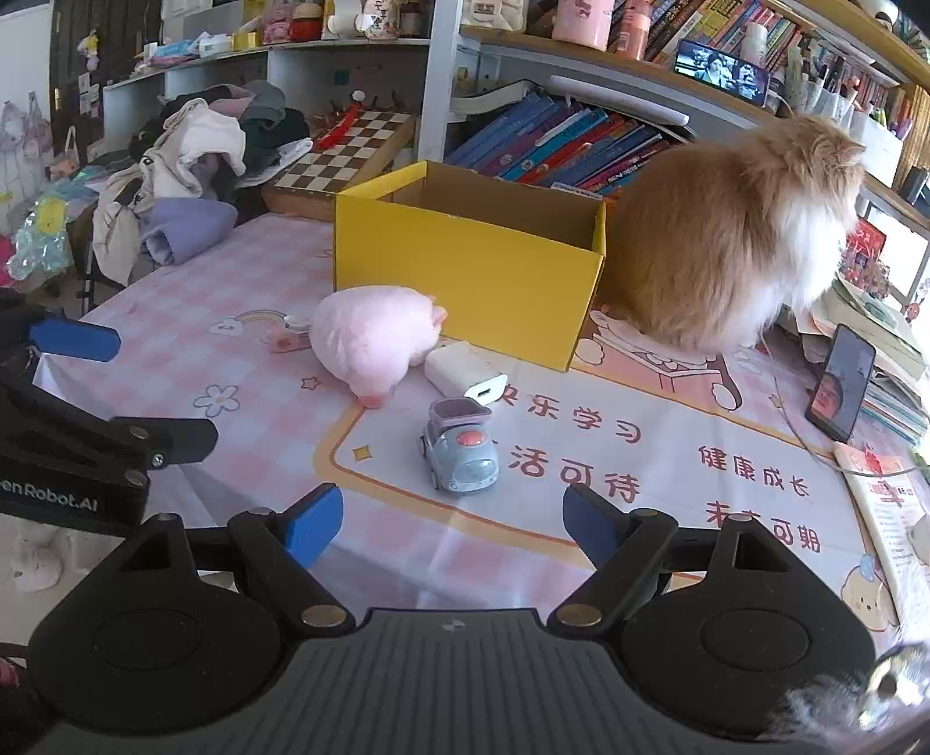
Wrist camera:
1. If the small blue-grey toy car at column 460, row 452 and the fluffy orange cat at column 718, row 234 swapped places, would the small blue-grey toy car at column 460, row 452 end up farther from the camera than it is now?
yes
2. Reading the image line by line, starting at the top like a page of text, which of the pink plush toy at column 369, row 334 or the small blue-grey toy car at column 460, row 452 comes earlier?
the pink plush toy
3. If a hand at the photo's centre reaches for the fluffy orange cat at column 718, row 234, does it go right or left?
right
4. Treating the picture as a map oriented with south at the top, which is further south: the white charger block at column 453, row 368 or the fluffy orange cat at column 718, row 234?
the fluffy orange cat
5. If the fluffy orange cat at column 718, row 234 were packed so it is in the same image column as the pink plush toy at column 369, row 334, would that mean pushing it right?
no
